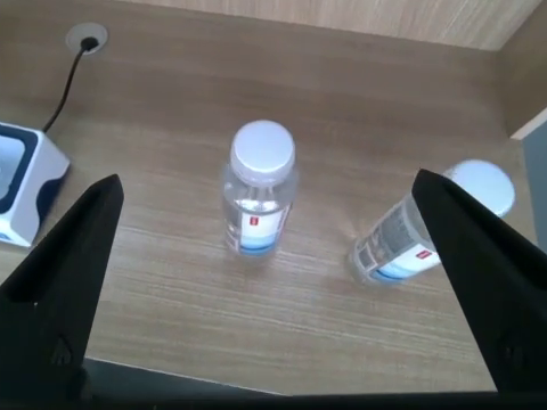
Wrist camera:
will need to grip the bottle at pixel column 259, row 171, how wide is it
0.055 m
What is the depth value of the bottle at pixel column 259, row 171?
0.249 m
